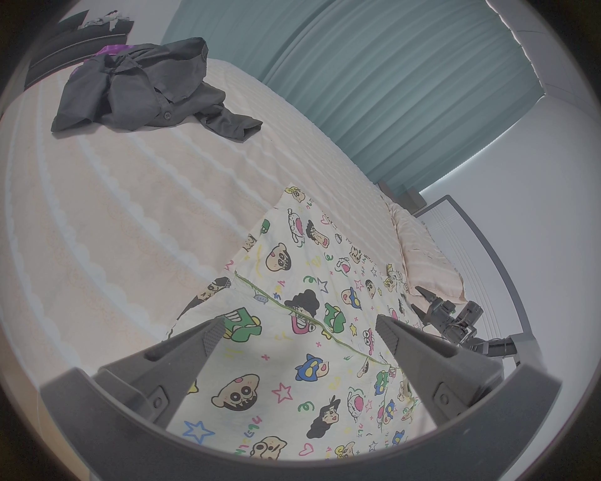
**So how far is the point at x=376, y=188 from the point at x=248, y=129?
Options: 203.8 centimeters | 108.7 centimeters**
108.7 centimeters

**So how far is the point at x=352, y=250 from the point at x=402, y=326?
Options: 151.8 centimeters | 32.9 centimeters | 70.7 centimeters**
32.9 centimeters

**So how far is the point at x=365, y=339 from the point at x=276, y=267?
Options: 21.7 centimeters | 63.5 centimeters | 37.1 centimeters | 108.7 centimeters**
21.7 centimeters

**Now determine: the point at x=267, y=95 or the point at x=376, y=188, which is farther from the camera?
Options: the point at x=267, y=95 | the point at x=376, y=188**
the point at x=376, y=188

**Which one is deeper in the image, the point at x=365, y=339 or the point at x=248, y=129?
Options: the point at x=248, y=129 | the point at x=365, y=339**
the point at x=248, y=129

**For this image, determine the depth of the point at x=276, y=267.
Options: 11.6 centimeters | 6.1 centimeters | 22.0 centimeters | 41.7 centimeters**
22.0 centimeters

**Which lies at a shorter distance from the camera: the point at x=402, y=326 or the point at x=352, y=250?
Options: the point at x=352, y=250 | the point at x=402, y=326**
the point at x=402, y=326

